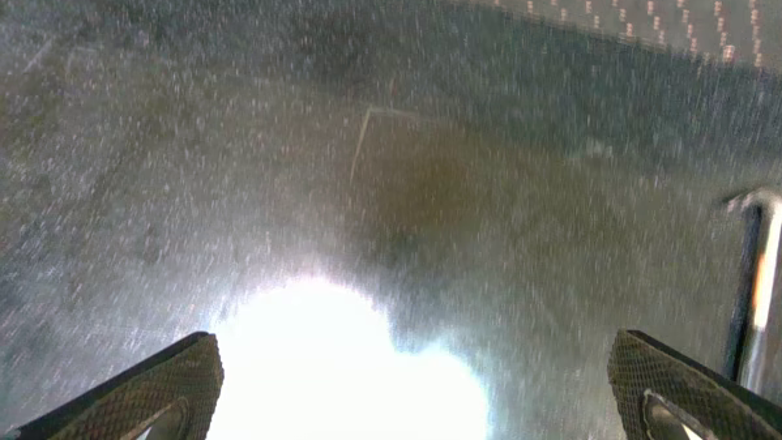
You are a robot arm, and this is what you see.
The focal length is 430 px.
Is the gripper more to the left than the hammer at (756, 283) is? Answer yes or no.
Yes.
How much farther forward along the gripper's axis is the hammer at (756, 283) than the fingertips, in inches? A rough figure will do.
7
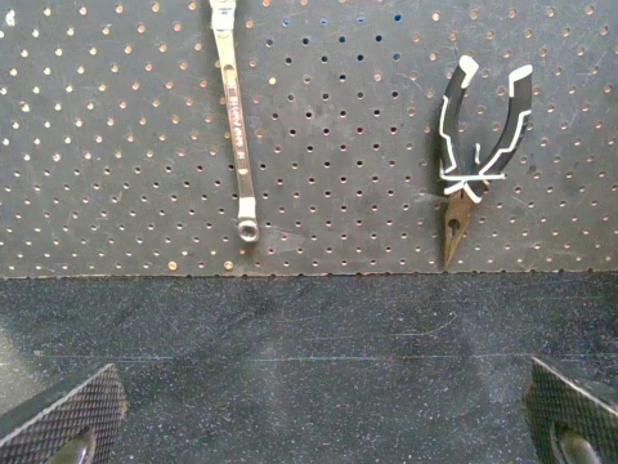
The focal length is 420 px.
Is the gripper more to the left than the pegboard at (77, 154) is? Answer yes or no.
No.
How much farther forward along the gripper's axis is the long wrench at (236, 116) than the fingertips, in inches? A rough figure will do.
9
